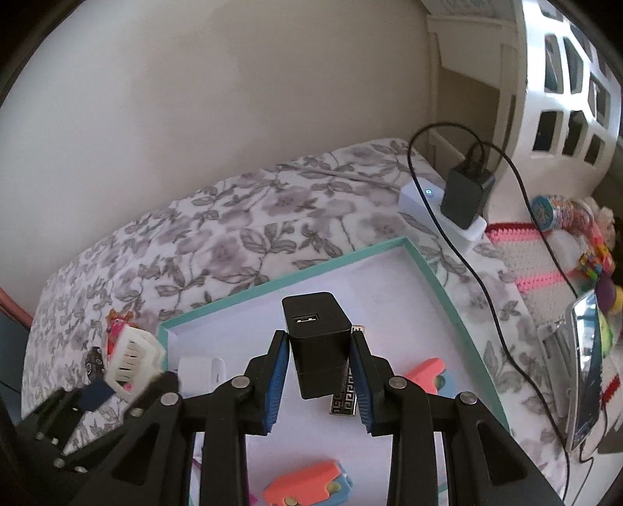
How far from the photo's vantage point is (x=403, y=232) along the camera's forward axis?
0.271m

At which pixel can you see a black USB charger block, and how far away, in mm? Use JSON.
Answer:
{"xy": [317, 338], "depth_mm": 110}

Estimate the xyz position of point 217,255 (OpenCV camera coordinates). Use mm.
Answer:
(-130, -25, 299)

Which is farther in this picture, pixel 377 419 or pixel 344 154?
pixel 344 154

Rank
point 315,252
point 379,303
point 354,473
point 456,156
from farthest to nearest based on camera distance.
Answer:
point 456,156 > point 315,252 > point 379,303 > point 354,473

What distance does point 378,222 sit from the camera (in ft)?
0.938

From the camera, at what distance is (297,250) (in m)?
0.284

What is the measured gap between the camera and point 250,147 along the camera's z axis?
1.363 feet

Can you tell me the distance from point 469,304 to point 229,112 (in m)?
0.479

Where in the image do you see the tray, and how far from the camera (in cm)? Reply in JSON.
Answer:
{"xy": [396, 298], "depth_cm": 22.6}

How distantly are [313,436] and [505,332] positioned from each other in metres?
0.209

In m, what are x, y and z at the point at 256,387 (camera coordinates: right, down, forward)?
(-0.021, 0.040, 0.077)

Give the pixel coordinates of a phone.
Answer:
[587, 362]

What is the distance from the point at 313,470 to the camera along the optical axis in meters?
0.137

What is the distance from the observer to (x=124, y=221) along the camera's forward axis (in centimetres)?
45.9

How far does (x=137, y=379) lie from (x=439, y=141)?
1.906ft

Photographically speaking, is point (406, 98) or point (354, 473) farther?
point (406, 98)

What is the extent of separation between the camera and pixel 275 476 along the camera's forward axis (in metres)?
0.150

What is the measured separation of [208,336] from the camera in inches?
9.33

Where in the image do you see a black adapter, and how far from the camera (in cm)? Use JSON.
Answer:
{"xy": [465, 192], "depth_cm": 19.1}

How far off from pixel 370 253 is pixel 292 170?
0.240 metres
